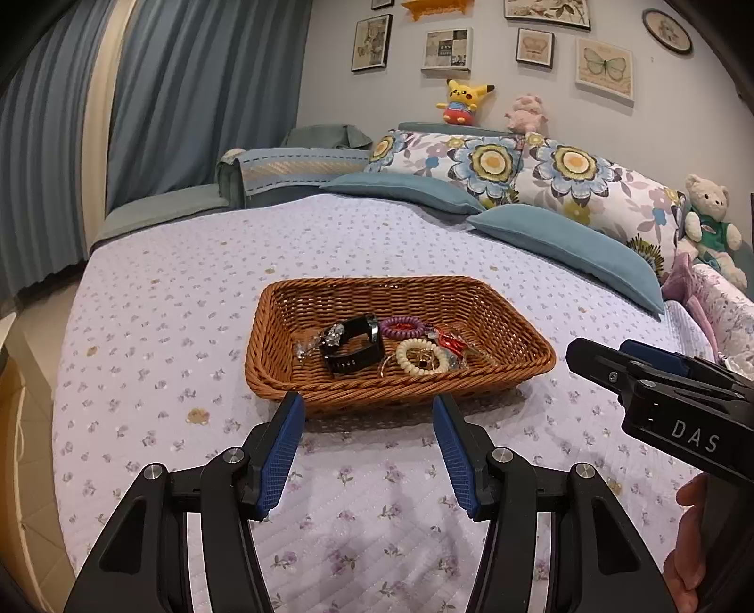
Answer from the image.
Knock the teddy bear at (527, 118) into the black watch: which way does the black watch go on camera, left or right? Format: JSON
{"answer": "left"}

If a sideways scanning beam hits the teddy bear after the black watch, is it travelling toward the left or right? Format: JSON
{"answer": "right"}

